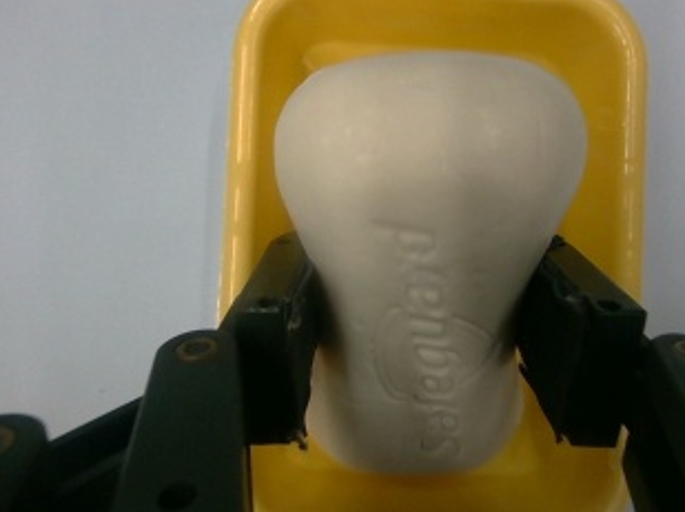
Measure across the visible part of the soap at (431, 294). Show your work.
Actual size ≈ 6.8 cm
Opposite edges: (431, 52), (431, 473)
Apparent size = 473 - 52 = 421 px
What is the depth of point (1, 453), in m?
0.050
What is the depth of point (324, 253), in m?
0.073
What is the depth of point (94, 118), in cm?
13.8
